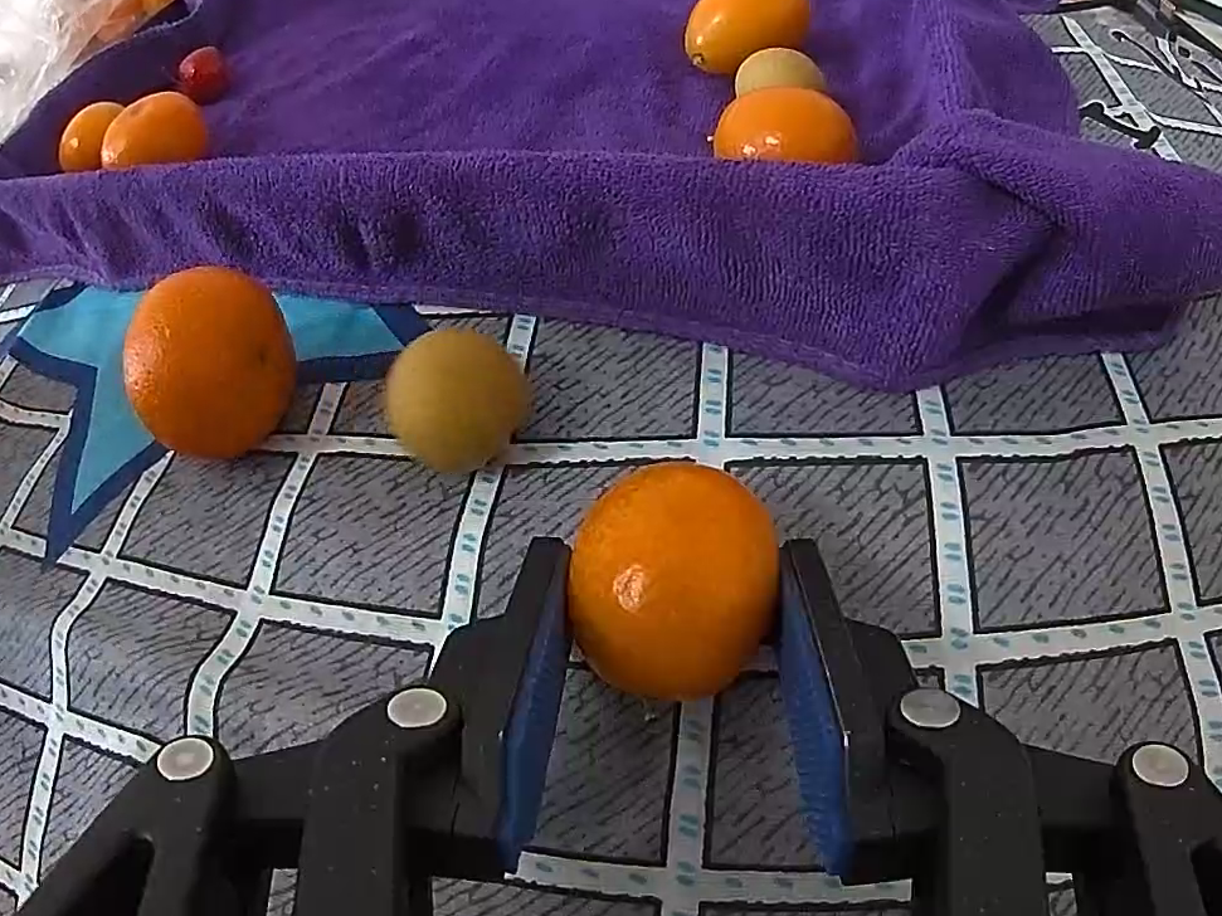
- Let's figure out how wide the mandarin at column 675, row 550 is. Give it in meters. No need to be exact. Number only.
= 0.03
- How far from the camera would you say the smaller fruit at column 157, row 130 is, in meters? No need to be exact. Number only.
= 0.20
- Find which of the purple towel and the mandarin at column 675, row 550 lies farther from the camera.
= purple towel
